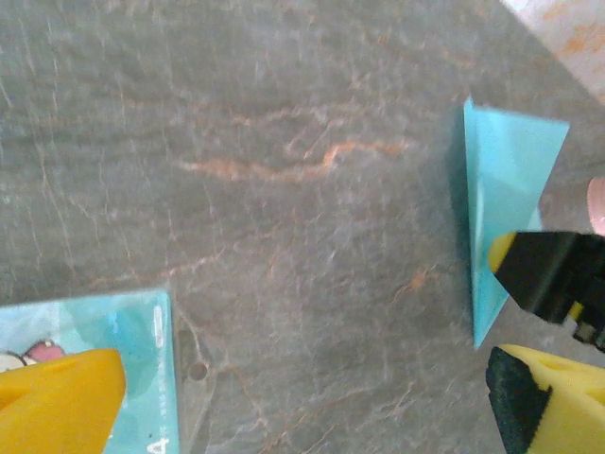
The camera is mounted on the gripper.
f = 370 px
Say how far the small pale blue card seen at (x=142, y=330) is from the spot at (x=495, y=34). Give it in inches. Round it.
18 in
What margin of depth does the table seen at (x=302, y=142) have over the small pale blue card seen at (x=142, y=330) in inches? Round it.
3 in
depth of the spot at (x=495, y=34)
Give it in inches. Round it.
16 in
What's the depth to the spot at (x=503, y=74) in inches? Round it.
16 in
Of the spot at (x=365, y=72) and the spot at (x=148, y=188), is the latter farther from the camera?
No
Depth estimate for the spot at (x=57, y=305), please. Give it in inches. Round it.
6 in
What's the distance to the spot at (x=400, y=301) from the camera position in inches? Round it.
10 in
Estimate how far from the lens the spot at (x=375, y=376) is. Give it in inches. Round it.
9 in
